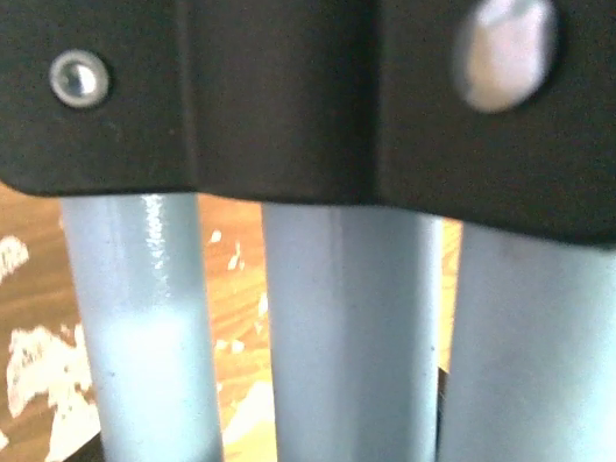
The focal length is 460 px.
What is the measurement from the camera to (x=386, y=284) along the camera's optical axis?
5.8cm

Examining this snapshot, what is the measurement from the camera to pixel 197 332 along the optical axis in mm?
67

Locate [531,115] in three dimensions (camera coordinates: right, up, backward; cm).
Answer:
(2.1, 1.1, -4.3)

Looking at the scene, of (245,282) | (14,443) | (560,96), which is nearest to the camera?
(560,96)

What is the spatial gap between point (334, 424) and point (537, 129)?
0.044 meters

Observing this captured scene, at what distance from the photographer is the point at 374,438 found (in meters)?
0.062

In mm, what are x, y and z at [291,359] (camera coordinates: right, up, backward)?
(-2, -18, -63)

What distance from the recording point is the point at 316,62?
0.047m

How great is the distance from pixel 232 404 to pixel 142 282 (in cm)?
16.8

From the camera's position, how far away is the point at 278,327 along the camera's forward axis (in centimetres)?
6.3

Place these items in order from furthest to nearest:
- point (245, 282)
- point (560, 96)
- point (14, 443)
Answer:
point (245, 282)
point (14, 443)
point (560, 96)

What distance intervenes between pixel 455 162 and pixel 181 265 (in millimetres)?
39

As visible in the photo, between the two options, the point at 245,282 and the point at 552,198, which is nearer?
the point at 552,198

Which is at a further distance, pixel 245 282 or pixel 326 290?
pixel 245 282

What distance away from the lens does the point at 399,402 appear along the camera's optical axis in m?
0.062

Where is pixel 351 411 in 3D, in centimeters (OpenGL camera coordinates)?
(0.6, -2.4, -6.1)

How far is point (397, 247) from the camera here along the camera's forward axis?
57 millimetres

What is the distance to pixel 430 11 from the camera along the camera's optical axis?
44mm

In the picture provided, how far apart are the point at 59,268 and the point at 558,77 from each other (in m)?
0.212

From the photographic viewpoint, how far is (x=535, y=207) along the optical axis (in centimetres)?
4.4
